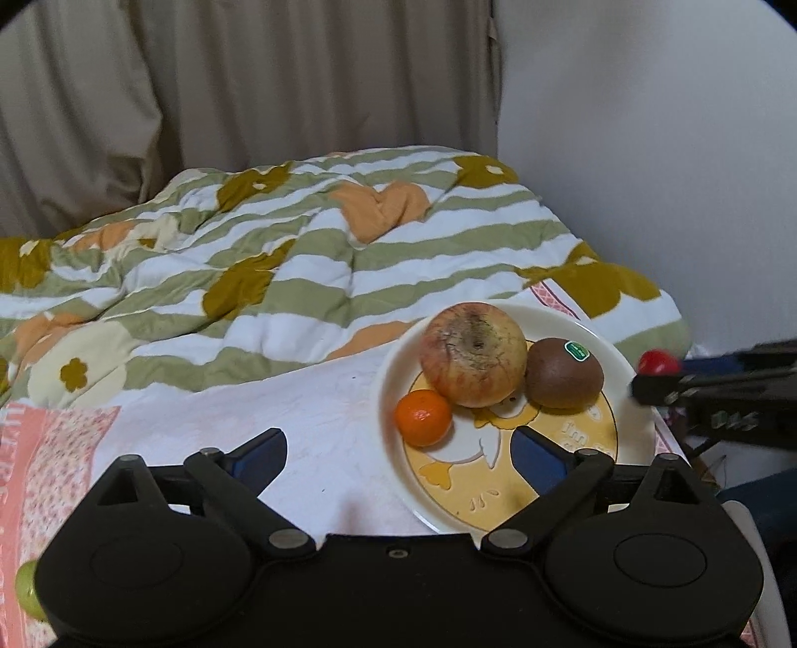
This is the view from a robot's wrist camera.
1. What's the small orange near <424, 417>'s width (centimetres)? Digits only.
3.7
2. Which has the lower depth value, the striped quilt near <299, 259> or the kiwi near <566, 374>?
kiwi
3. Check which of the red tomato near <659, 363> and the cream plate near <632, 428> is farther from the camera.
cream plate
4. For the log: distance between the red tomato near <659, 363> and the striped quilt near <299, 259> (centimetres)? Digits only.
57.8
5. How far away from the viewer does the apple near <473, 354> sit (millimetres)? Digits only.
229
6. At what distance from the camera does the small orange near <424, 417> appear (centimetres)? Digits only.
23.2
